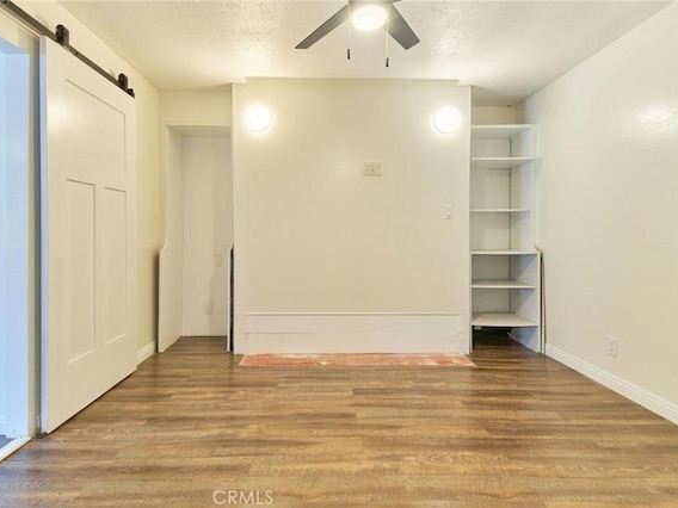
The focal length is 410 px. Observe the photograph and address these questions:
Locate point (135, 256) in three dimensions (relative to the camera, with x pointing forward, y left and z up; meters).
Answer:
(3.04, 1.53, -0.02)

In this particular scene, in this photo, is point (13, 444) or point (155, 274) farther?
point (155, 274)

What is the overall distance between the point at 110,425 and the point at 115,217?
1.30m

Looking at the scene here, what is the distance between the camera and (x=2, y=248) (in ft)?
6.74

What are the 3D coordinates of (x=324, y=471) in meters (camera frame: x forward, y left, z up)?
(1.80, 0.07, -0.95)

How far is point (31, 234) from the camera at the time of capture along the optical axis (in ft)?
6.67

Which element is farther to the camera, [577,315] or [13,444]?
[577,315]

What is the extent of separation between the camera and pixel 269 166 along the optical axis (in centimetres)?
352

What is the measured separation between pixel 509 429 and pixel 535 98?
2.97m

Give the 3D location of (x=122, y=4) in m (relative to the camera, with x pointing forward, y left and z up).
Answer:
(2.30, 1.23, 1.42)

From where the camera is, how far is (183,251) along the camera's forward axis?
4114 mm

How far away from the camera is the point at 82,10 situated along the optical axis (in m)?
2.34

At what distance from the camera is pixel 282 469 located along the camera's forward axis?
1810 mm

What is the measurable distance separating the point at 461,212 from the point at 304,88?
1721 mm

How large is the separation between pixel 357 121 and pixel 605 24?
1787 mm

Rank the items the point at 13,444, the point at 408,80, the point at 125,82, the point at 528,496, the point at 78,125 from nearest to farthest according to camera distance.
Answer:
the point at 528,496 < the point at 13,444 < the point at 78,125 < the point at 125,82 < the point at 408,80

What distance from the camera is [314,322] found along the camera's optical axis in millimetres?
3585

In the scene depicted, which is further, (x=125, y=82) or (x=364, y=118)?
(x=364, y=118)

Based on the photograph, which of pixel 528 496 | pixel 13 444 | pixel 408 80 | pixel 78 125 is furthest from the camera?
pixel 408 80

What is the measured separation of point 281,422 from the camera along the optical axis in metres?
2.26

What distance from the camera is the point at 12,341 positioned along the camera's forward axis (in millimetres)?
2000

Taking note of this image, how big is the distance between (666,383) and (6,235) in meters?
3.64

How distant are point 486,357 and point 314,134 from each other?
2.41 metres
